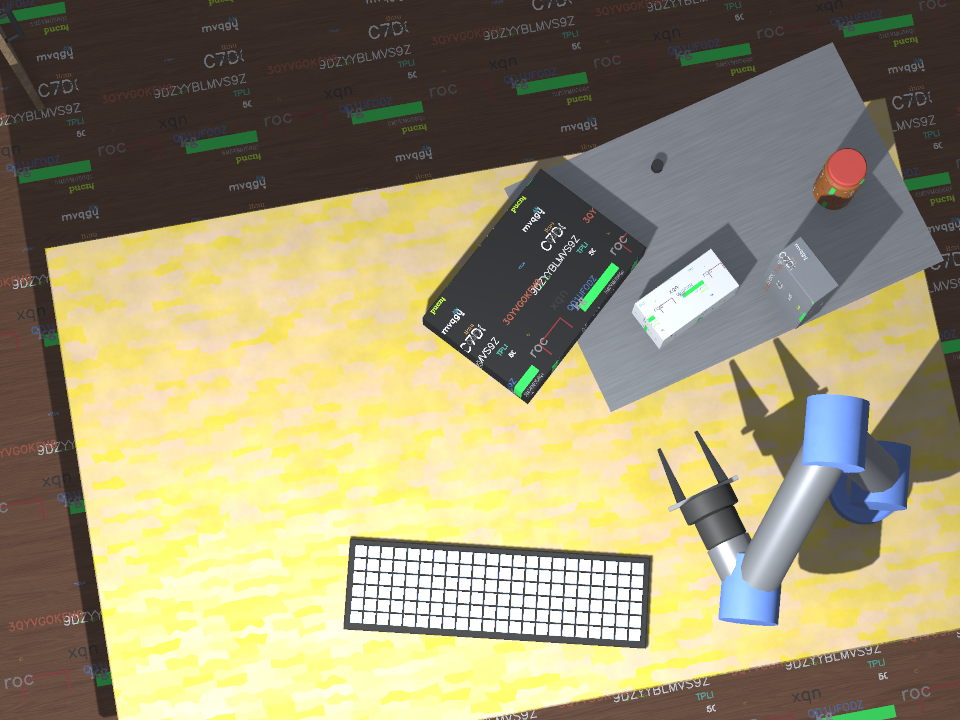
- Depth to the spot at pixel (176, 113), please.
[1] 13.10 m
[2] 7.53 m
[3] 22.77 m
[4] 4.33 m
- [4]
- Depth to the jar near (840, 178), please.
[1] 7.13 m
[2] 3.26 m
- [2]
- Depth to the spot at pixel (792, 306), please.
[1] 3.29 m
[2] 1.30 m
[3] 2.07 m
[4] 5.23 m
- [1]
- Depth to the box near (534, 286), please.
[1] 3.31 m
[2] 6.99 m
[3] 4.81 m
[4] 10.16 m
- [1]
